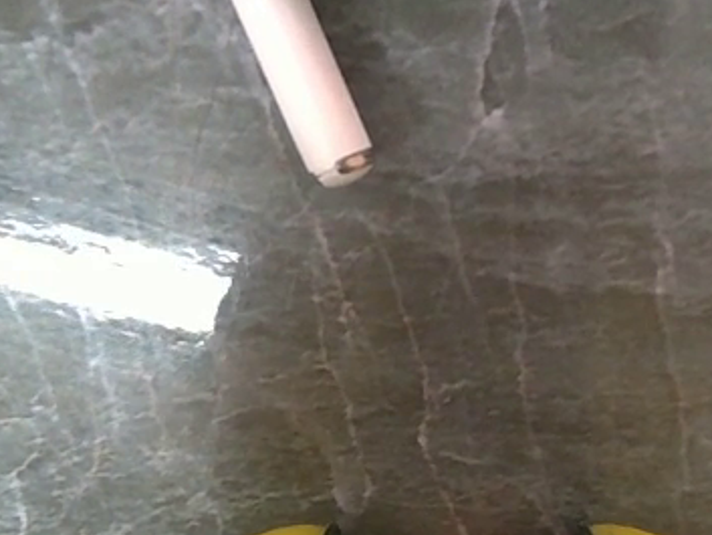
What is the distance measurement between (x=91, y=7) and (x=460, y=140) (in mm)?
37

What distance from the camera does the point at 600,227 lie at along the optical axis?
75 millimetres

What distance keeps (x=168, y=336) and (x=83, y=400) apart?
0.045 ft

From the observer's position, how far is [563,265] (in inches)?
3.05

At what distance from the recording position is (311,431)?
0.089 m

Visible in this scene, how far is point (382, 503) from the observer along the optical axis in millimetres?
91

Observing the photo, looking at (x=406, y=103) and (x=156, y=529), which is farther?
(x=156, y=529)

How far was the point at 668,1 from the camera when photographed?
67 mm

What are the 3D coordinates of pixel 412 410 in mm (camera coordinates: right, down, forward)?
(6, 16, 86)

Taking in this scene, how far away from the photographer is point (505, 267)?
7.9cm

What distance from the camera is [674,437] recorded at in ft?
0.269

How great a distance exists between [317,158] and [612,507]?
5.1cm

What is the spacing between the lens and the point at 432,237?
79mm

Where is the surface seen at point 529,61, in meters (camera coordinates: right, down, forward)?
(0.016, -0.019, 0.071)

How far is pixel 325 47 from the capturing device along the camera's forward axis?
2.77 inches

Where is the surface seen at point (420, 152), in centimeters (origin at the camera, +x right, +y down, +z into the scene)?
(0.6, -1.1, 7.6)

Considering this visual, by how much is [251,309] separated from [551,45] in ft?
0.134

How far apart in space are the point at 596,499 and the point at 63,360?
61 mm

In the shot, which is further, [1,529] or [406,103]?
[1,529]

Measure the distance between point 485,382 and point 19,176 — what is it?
0.172ft

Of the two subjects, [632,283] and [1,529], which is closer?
[632,283]
